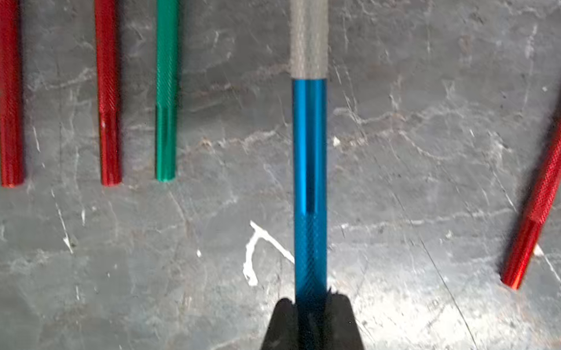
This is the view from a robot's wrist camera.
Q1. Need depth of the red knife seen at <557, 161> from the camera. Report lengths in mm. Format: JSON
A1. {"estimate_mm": 141}

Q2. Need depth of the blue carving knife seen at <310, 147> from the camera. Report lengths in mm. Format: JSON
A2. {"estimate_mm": 83}

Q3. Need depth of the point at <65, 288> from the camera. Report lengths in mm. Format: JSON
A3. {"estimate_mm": 177}

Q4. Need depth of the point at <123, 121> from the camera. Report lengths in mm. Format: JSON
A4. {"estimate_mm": 157}

